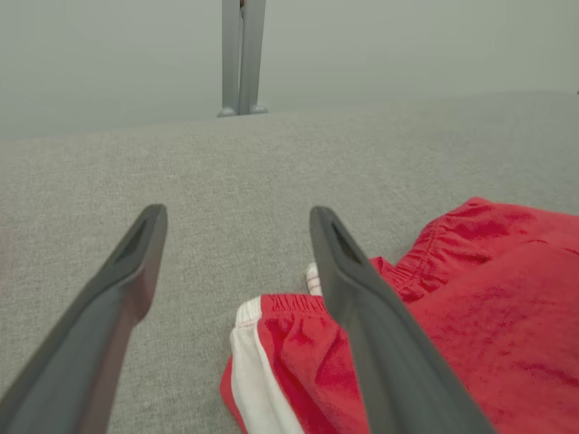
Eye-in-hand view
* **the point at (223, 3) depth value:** 57.1 cm
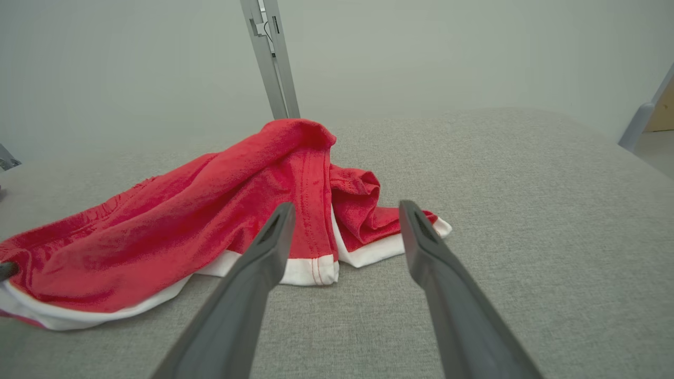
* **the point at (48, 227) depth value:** 21.0 cm
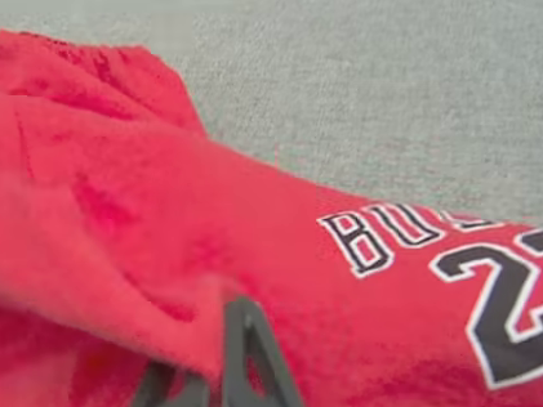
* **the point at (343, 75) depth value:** 25.3 cm
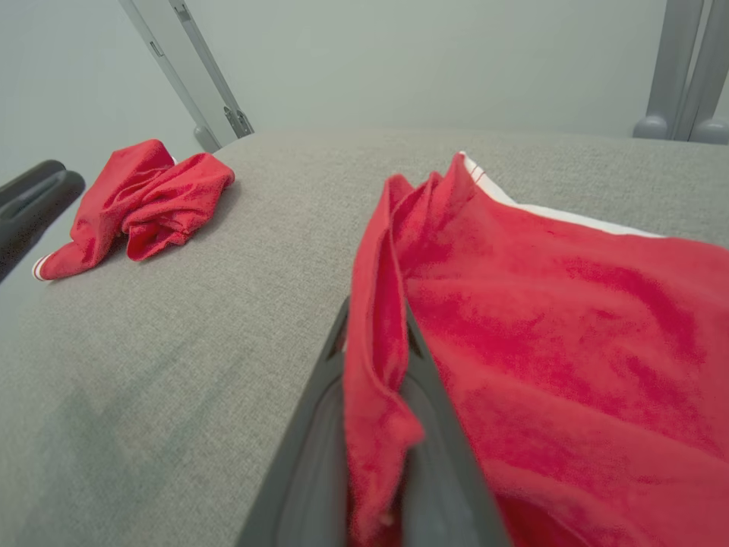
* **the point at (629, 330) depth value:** 13.2 cm
